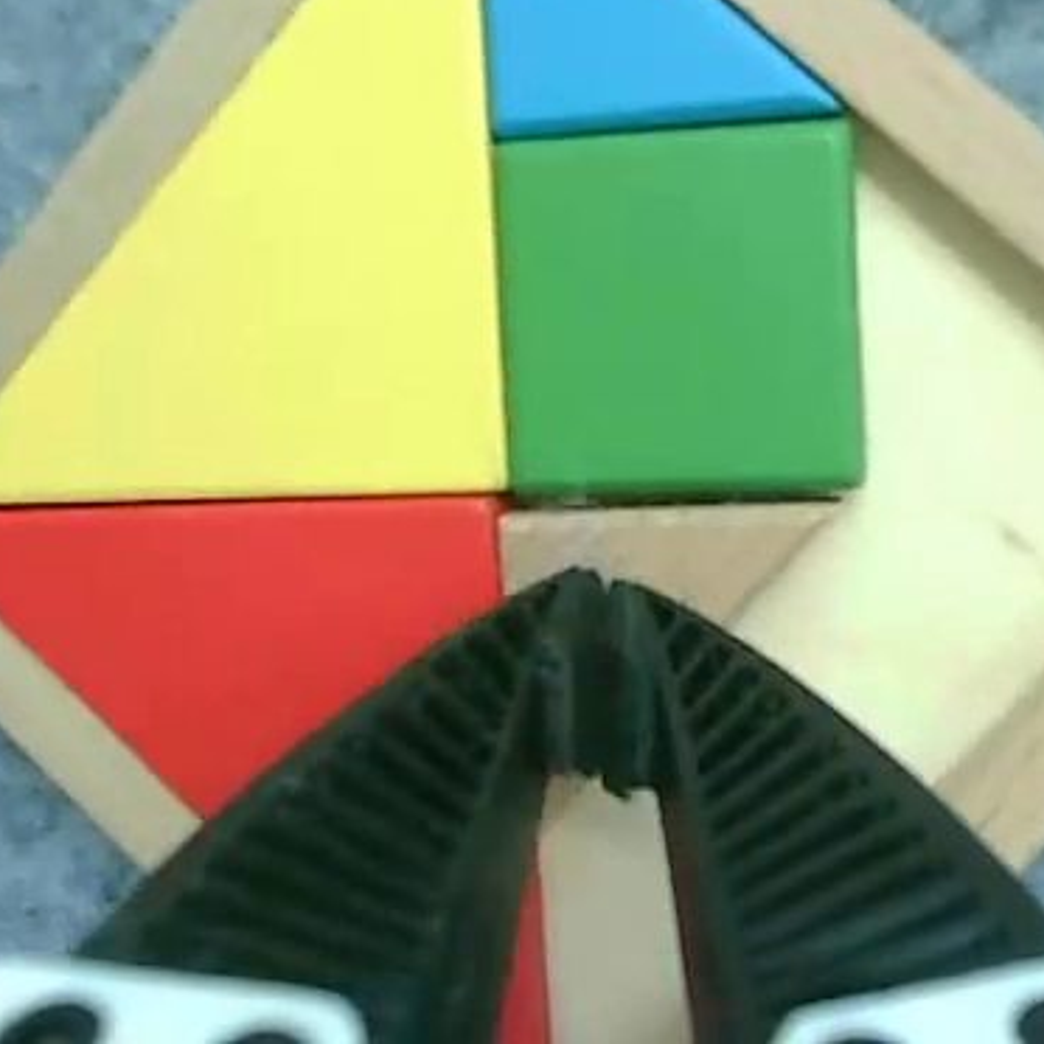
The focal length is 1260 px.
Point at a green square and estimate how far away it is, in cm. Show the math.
Position in the image: (674, 265)
Edge pixels: (672, 129), (689, 496)
Size in the image = sqrt((689 - 672)^2 + (496 - 129)^2) = 367 px
Actual size: about 3.7 cm
Depth = focal length * actual size / size in the image = 1260 * 3.7 / 367 = 12.7 cm
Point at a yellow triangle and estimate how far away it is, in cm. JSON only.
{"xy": [282, 335], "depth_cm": 13.3}
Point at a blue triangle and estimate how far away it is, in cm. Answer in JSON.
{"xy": [607, 35], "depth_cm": 12.5}
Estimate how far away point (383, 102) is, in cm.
13.1
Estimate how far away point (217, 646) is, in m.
0.137
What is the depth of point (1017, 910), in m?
0.084
